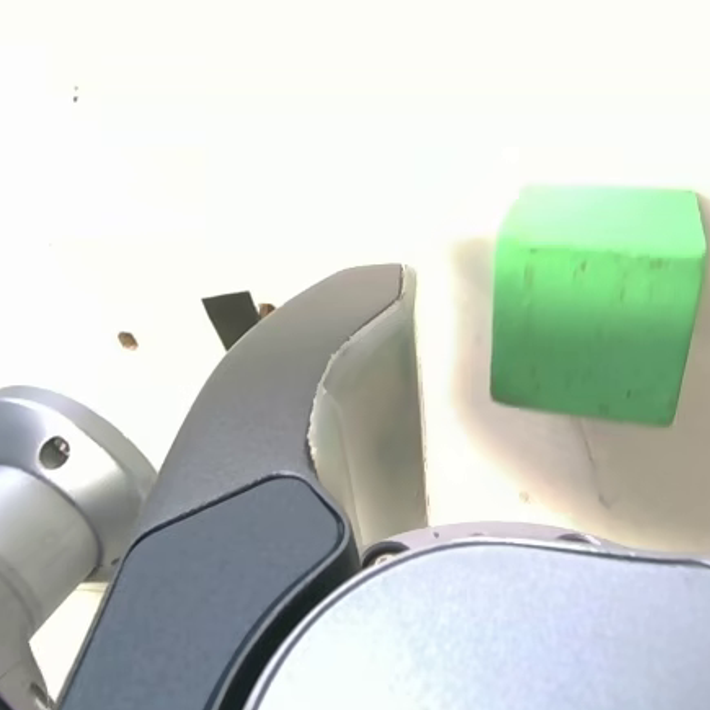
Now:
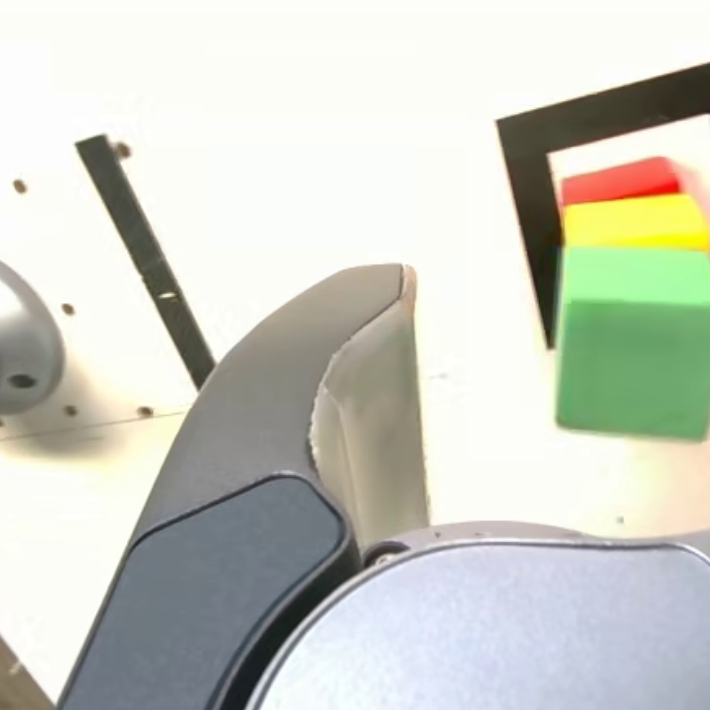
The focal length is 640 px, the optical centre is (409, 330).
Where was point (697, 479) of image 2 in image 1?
out of view
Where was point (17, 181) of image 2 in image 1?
[124, 334]
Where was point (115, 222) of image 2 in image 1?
hidden
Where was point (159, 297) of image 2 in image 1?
hidden
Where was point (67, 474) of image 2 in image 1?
hidden
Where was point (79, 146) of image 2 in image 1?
[207, 301]
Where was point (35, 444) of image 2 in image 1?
hidden
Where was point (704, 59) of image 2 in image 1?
out of view
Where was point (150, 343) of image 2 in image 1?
hidden
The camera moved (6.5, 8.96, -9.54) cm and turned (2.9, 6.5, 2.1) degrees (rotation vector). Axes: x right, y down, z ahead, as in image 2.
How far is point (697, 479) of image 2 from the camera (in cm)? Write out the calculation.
In image 1: out of view, so can't triangulate
Depth by eye ~ 31.1 cm
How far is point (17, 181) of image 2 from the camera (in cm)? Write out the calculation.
In image 1: (124, 334)
Lens distortion: small
Without the rotation = (124, 334) rotated by (-2.9, -6.5, -2.1) degrees = (32, 380)
Shift in y = 380 - 181 = 199 px
Pixels from centre = 380 - 330 = 50 px
Depth = (focal length * move down - pixels from centre * move ahead) / shift = (640 * 8.96 - 50 * (-9.54)) / 199 = (5734.4 - (-477)) / 199 = 6211.4 / 199 = 31.2 cm
